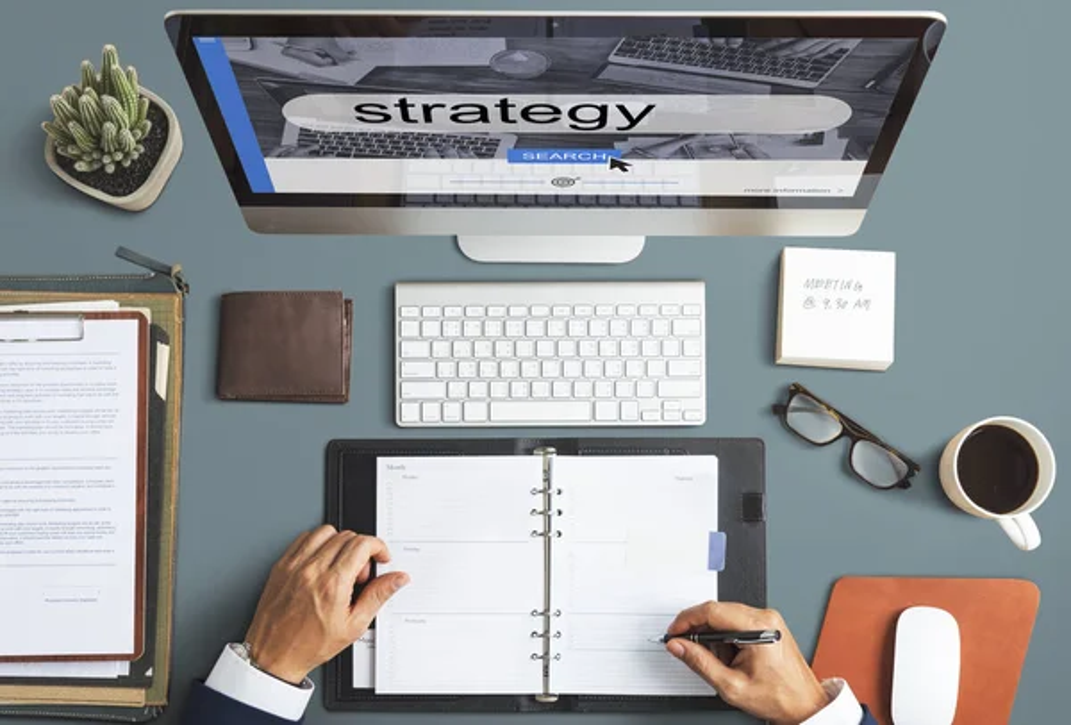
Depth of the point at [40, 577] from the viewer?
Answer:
45.9in.
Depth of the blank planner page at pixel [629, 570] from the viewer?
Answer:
45.9in.
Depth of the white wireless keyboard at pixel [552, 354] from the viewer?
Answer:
46.3in.
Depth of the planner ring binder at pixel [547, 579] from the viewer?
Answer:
45.9in.
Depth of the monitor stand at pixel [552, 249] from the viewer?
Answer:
46.3in.
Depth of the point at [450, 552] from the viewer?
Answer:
46.0in.
